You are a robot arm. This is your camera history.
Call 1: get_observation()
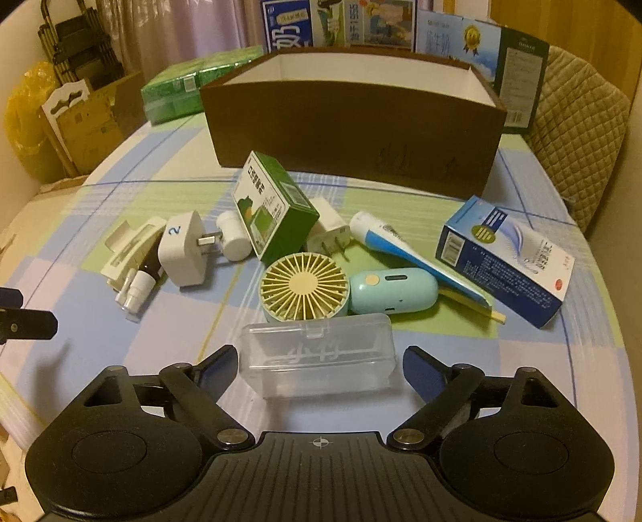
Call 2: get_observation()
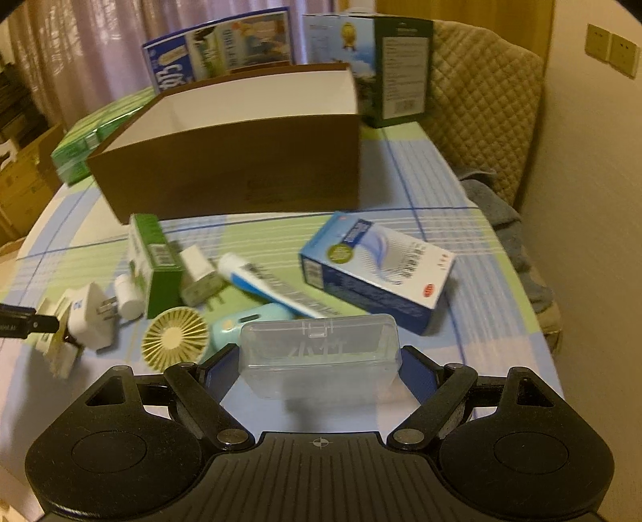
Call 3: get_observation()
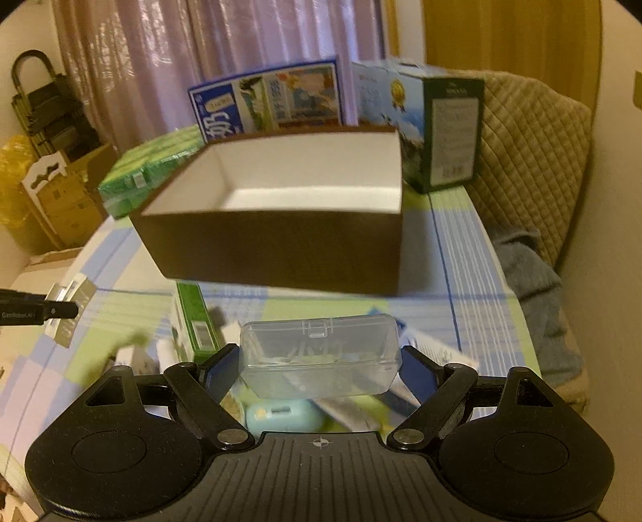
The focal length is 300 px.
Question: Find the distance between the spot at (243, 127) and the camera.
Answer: Looks like 50.3 cm.

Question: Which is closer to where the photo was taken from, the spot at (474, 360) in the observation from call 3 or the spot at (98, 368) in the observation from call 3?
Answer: The closer one is the spot at (474, 360) in the observation from call 3.

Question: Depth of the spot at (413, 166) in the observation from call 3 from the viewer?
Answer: Approximately 46.2 cm.

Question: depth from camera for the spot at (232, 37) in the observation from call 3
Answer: It's roughly 104.0 cm from the lens.

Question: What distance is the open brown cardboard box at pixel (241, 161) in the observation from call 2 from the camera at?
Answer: I'd say 28.9 cm.

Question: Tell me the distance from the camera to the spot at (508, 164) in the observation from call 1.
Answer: The camera is 36.1 cm from the spot at (508, 164) in the observation from call 1.

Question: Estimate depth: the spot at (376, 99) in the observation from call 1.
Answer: The camera is 25.2 cm from the spot at (376, 99) in the observation from call 1.

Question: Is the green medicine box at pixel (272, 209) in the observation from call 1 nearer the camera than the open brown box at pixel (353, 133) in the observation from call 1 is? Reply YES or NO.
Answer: YES

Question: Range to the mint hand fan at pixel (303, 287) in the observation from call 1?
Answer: Looks like 20.3 cm.

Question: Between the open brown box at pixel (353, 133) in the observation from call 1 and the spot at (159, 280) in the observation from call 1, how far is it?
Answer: Straight line: 24.6 cm.

